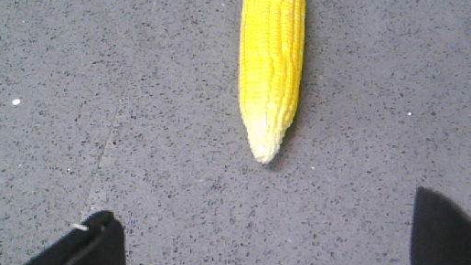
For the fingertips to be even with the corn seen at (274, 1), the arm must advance 0.257 metres.
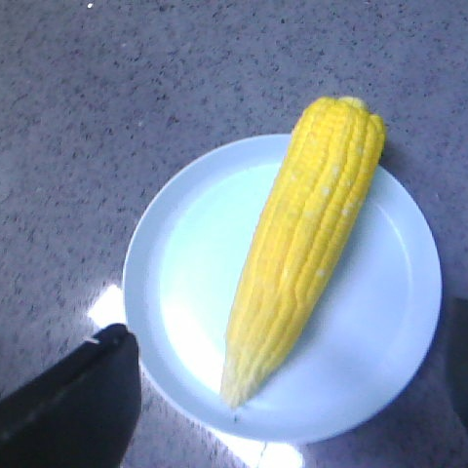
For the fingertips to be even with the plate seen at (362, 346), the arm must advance 0.141 metres.
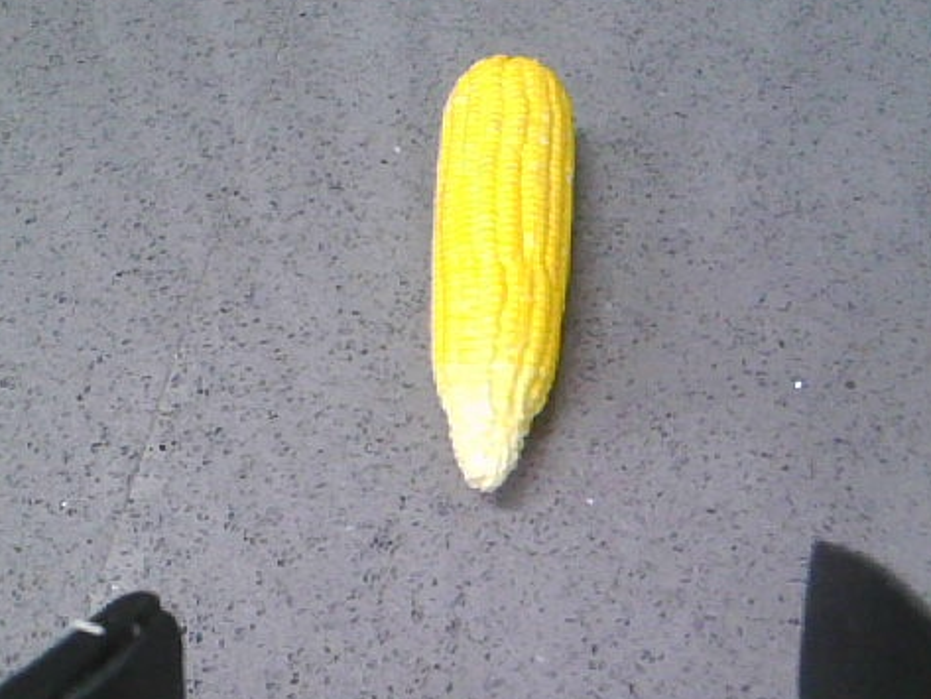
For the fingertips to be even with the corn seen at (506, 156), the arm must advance 0.250 metres.
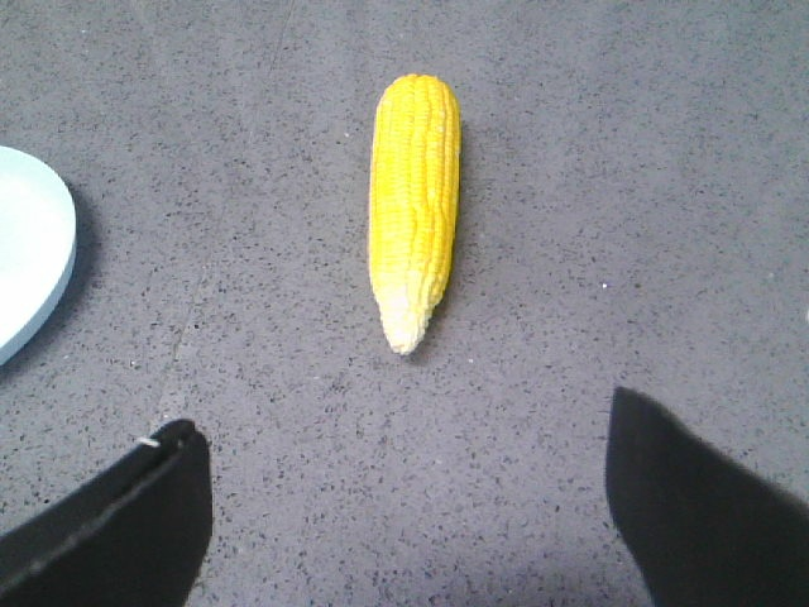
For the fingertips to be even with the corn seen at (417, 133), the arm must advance 0.254 metres.
